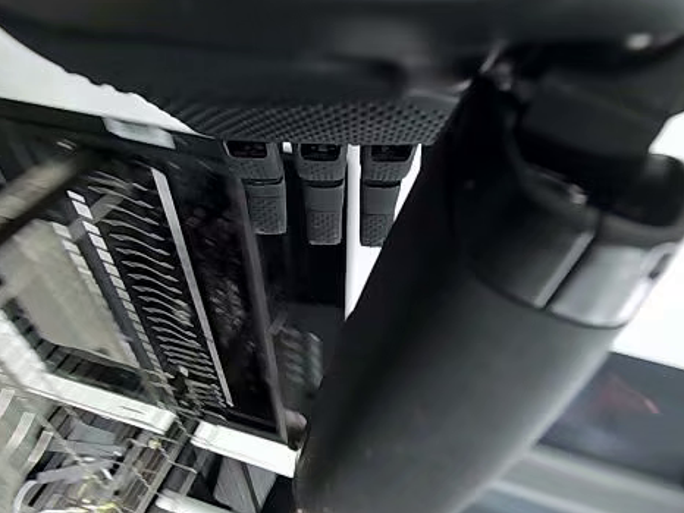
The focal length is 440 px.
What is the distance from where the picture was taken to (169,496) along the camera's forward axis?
63.2cm

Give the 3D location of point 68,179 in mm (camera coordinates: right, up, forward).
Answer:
(-237, 67, 392)

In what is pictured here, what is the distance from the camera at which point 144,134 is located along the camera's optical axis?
39.7 cm

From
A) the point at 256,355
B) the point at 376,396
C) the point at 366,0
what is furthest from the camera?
the point at 256,355

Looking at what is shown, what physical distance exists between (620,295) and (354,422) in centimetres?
4.1

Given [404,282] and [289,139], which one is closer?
[404,282]

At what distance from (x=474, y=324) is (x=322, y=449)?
4.0 cm

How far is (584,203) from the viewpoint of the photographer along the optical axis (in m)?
0.045

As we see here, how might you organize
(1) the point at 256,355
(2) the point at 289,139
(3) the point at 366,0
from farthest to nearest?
1. (1) the point at 256,355
2. (2) the point at 289,139
3. (3) the point at 366,0

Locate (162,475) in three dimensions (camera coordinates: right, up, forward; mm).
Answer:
(-262, -322, 642)

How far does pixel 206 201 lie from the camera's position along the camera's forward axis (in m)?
0.428

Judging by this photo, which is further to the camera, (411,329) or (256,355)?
(256,355)

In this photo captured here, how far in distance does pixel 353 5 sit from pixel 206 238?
17.60 inches

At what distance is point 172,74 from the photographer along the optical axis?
0.053 metres

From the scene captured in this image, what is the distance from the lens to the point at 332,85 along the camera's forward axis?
0.169 feet

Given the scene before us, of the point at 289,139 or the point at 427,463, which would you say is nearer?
the point at 427,463

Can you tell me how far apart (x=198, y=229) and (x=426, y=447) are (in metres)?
0.430

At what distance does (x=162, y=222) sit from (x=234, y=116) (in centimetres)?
40.8

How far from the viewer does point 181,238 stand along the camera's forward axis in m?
0.474

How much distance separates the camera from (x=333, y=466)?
7.4 centimetres

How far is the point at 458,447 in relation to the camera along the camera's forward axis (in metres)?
0.061

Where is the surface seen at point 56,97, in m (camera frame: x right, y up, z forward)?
(-0.250, 0.139, 0.399)
